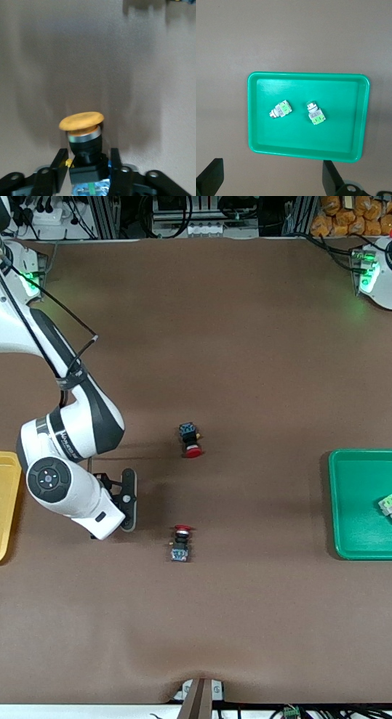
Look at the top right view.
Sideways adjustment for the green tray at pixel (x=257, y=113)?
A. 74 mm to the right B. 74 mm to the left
B
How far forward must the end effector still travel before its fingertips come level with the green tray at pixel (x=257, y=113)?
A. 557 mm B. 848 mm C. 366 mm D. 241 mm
C
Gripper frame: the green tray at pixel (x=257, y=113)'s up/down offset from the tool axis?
8 mm up.
